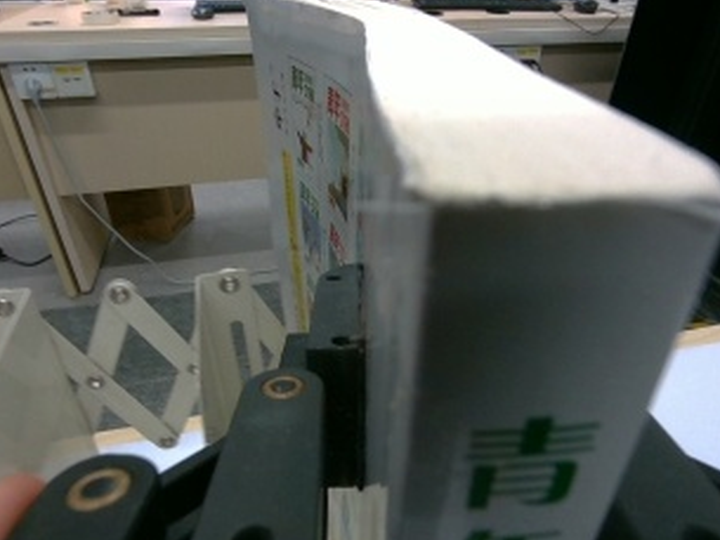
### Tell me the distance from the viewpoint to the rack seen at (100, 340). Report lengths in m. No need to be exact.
0.25 metres

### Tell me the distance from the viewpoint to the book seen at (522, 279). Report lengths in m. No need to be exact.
0.04 metres

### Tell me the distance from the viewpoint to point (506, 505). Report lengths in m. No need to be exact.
0.05 metres

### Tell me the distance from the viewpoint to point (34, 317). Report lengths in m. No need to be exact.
0.23 metres

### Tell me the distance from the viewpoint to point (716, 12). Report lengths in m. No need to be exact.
1.08 metres

